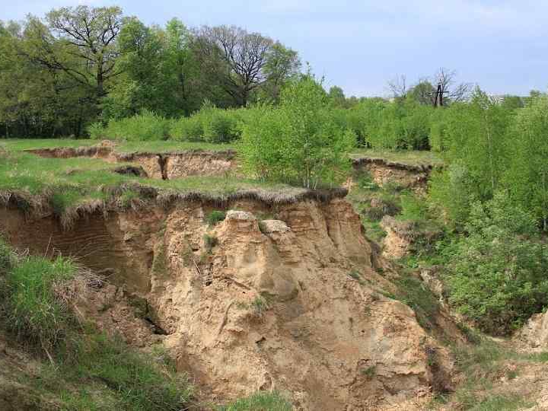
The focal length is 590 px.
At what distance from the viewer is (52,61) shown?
1459 inches

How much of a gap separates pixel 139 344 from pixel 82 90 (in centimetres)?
3090

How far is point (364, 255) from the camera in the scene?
15035mm

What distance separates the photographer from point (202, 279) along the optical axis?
12.0 meters

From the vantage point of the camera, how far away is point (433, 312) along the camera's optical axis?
14.4 m

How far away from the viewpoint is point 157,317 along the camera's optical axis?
1202cm

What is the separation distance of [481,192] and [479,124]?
9.01ft

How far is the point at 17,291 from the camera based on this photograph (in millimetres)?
8519

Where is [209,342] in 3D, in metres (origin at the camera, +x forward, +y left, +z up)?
(11.25, 1.23, -2.62)

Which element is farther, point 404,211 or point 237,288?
point 404,211

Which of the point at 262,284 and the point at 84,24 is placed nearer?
the point at 262,284

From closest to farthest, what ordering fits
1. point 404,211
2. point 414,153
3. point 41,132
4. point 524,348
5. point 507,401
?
point 507,401 → point 524,348 → point 404,211 → point 414,153 → point 41,132

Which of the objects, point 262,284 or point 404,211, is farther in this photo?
point 404,211

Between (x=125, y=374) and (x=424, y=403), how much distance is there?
20.1 feet

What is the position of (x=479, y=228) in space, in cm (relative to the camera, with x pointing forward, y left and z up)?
(2126, -753, -85)

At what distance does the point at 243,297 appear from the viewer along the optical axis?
11514 mm

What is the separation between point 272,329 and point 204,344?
1.35 meters

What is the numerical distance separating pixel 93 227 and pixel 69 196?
31.4 inches

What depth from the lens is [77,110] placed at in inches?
1484

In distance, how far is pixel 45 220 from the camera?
11748 mm

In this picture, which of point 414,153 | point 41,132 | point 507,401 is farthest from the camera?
point 41,132

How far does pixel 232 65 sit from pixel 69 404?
4705 centimetres

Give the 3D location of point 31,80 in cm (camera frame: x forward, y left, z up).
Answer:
(3624, 1488, 769)
